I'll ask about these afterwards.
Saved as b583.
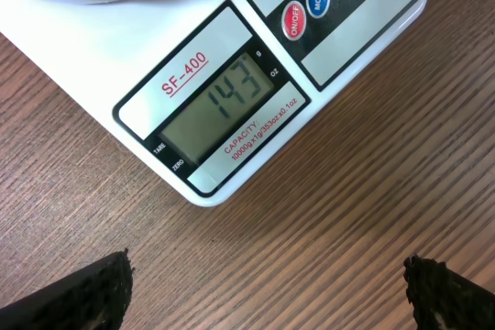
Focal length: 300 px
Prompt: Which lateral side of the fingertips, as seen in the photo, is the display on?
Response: left

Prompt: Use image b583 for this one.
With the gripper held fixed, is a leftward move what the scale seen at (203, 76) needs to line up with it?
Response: no

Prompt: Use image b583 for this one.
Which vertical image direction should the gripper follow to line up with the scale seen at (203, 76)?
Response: up

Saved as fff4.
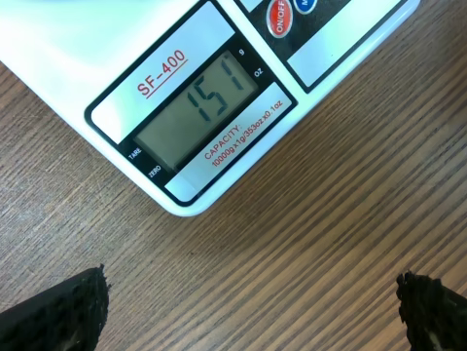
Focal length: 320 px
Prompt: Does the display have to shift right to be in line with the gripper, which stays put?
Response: yes

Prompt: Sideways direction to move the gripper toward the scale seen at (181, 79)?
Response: left

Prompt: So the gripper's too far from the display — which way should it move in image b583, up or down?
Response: up

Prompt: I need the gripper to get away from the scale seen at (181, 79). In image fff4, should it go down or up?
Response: down

